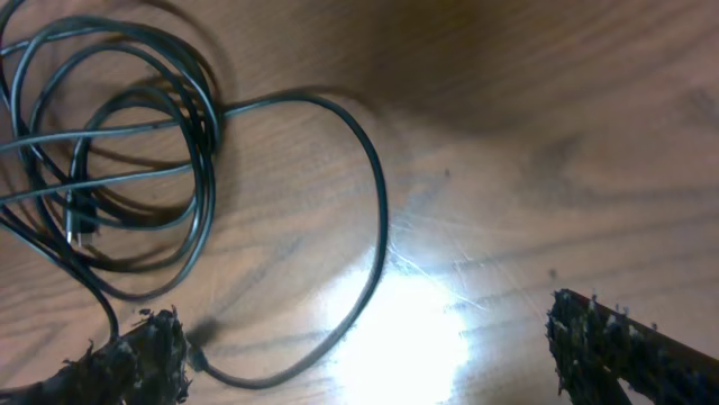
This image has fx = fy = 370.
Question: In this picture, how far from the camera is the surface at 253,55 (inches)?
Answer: 8.3 in

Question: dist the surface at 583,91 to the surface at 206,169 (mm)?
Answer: 208 mm

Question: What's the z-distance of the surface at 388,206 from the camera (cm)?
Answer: 20.8 cm

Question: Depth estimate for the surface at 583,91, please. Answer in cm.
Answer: 18.2 cm

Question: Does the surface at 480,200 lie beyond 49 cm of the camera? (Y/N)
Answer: N

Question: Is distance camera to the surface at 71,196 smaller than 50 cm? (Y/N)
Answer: Y

